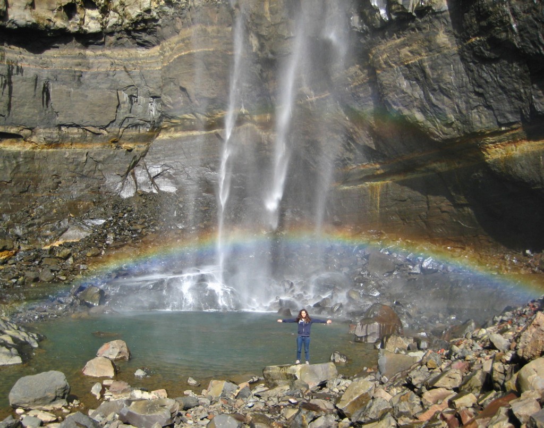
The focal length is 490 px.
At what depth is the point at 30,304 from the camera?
15102 mm

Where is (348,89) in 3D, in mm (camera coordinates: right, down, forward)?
(2720, -4435, 17594)

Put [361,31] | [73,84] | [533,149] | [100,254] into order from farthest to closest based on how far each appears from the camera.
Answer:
[73,84] > [100,254] > [361,31] > [533,149]

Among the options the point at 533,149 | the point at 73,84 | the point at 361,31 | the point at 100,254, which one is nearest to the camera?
the point at 533,149

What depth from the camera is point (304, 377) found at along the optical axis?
767cm

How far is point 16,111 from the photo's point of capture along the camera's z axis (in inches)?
885

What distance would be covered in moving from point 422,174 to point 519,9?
6098 mm

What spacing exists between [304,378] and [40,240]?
17.4m

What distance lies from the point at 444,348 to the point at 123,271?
1254cm

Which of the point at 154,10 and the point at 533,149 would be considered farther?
the point at 154,10

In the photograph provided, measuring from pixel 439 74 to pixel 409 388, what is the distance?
10.5 m

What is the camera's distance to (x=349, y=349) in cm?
1048

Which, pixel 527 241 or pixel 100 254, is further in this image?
pixel 100 254

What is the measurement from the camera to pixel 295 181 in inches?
896

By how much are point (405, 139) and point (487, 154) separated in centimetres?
290

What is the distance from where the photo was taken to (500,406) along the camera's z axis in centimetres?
493

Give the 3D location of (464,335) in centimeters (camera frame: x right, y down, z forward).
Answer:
(417, 264, 1070)

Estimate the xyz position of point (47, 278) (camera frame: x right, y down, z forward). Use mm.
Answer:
(-7887, 2259, 17328)

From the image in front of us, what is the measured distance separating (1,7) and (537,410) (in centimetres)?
2487

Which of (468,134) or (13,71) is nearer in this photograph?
(468,134)

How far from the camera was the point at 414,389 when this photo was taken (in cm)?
659

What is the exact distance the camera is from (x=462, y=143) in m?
14.9

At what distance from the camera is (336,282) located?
1725 cm
